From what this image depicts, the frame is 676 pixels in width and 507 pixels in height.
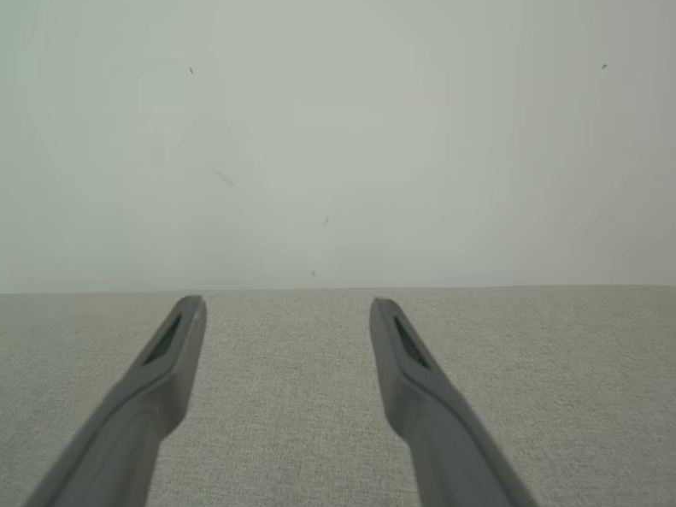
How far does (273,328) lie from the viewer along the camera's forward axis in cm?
36.1

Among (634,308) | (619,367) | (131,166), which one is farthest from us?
(131,166)

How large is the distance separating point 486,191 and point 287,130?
0.989ft

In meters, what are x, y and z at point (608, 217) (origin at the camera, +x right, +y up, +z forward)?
(0.383, 0.051, 0.636)

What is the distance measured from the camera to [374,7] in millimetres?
542

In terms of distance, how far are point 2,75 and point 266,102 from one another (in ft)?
1.406

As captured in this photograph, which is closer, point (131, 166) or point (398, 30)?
point (398, 30)

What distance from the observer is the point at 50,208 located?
2.241 feet

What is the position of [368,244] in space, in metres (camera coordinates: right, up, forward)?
(0.046, 0.013, 0.677)

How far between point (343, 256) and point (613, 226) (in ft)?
1.285

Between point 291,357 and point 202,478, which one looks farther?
point 291,357

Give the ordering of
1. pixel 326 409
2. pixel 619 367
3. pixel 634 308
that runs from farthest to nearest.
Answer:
pixel 634 308 > pixel 619 367 > pixel 326 409

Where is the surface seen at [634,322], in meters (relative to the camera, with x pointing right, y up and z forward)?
(0.241, -0.057, 0.367)

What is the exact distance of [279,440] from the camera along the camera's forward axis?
0.246 metres

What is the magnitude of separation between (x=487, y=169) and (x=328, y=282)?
0.295 m

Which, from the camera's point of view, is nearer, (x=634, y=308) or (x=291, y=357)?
(x=291, y=357)

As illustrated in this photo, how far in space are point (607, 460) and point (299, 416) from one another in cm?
17.0

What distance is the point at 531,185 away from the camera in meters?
0.622

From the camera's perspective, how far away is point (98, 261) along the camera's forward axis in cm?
72.1

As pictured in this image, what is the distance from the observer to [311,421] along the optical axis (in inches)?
10.23

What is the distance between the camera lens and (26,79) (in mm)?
596

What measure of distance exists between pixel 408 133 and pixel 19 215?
687 millimetres

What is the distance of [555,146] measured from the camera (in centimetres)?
59.8
